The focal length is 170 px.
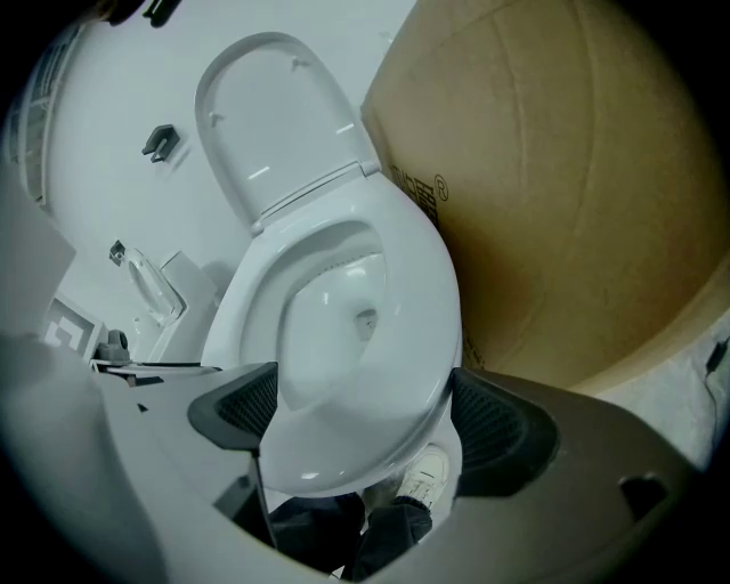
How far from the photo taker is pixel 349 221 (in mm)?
300

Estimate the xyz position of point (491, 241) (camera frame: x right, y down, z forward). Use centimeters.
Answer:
(11.3, -4.0, 12.8)

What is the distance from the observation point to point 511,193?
0.084 metres

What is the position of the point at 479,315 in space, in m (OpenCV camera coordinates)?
(0.154, 0.038, 0.199)

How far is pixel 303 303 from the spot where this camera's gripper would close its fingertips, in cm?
33.8

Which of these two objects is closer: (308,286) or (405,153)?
(405,153)

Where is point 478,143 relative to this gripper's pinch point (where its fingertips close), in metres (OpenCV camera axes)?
(0.091, -0.157, -0.017)

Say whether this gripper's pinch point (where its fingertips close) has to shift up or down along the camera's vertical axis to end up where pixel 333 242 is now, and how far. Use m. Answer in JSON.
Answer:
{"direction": "up", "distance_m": 0.151}

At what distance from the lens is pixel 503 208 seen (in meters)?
0.098

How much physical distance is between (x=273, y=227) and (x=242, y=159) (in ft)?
0.718

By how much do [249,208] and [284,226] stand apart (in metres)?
0.157

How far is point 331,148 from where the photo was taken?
0.357 metres

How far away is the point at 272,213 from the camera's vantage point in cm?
40.3

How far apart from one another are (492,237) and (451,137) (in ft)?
0.320

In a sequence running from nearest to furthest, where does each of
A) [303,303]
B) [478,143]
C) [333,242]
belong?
[478,143]
[333,242]
[303,303]

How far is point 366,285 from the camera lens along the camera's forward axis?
0.437 m

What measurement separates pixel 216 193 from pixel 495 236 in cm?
100.4

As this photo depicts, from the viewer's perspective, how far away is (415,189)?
277 millimetres

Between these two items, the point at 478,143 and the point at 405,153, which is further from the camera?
the point at 405,153

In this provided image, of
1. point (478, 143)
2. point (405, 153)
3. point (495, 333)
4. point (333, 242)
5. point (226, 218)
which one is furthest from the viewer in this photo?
point (226, 218)

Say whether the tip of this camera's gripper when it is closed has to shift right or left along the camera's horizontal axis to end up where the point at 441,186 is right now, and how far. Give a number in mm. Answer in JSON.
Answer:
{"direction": "right", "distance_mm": 102}

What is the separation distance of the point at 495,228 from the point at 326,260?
358 mm

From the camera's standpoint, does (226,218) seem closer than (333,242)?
No

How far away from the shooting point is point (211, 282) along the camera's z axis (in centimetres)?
76.5

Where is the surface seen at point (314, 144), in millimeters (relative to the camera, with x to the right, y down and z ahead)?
(-119, -353, 347)

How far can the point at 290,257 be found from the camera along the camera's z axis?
1.138 feet

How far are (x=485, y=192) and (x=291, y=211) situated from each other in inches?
16.46
